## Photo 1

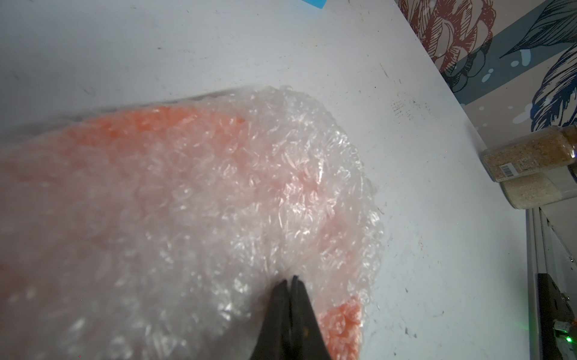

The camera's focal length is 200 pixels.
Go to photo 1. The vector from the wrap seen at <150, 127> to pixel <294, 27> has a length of 0.162m.
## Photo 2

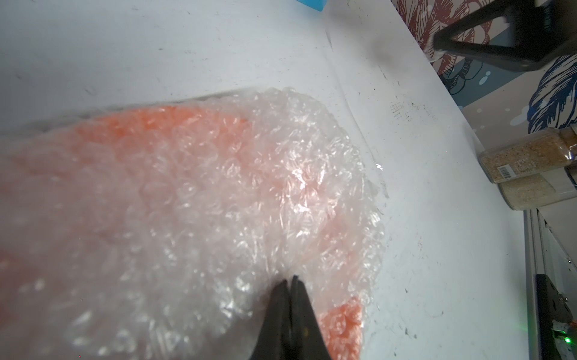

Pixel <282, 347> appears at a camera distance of 0.064m.
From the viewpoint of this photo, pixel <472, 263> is 0.222m away.
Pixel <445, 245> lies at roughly 0.205m from the camera.
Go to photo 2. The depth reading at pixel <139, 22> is 0.112m.
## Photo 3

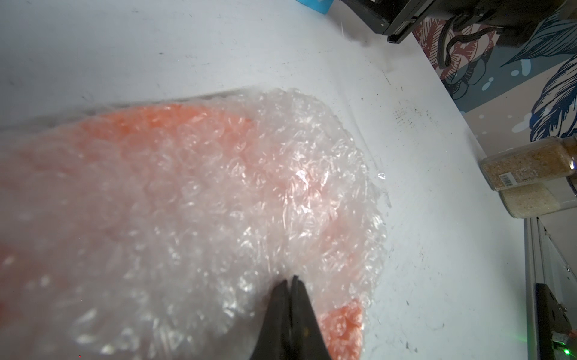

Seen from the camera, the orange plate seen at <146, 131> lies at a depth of 0.087m.
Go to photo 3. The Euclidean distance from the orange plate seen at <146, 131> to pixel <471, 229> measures 0.343m.
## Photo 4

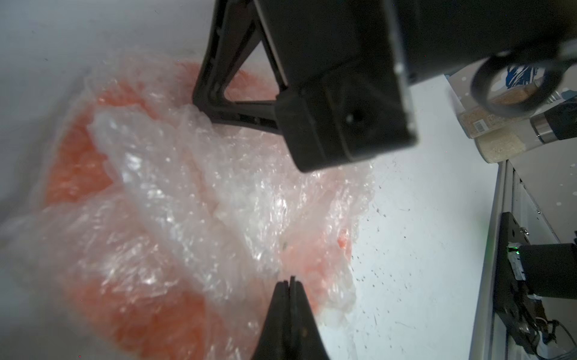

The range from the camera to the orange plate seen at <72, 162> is 0.082m.
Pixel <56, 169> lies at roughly 0.079m from the camera.
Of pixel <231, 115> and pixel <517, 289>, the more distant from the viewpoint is pixel <517, 289>.
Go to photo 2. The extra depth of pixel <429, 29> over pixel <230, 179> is 0.355m.
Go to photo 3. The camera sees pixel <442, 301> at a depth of 0.176m.
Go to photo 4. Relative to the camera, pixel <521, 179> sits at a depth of 0.490m.
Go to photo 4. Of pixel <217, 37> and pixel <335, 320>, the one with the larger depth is pixel <335, 320>.
